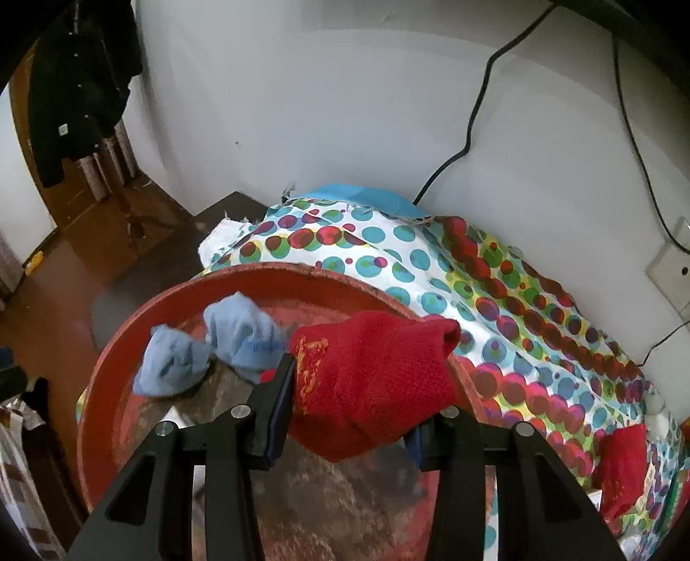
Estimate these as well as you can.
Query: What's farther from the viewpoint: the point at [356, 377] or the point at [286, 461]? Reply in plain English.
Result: Of the point at [356, 377] and the point at [286, 461], the camera is farther from the point at [286, 461].
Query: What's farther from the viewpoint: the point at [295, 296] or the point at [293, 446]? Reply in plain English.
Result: Of the point at [295, 296] and the point at [293, 446], the camera is farther from the point at [295, 296].
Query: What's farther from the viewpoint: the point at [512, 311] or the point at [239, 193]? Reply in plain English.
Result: Of the point at [512, 311] and the point at [239, 193], the camera is farther from the point at [239, 193].
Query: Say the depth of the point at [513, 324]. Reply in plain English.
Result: The range from the camera to the point at [513, 324] is 0.240 meters.
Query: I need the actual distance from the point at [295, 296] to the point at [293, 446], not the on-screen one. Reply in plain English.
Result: Measured in 3D, the distance from the point at [295, 296] to the point at [293, 446] is 0.132 meters.
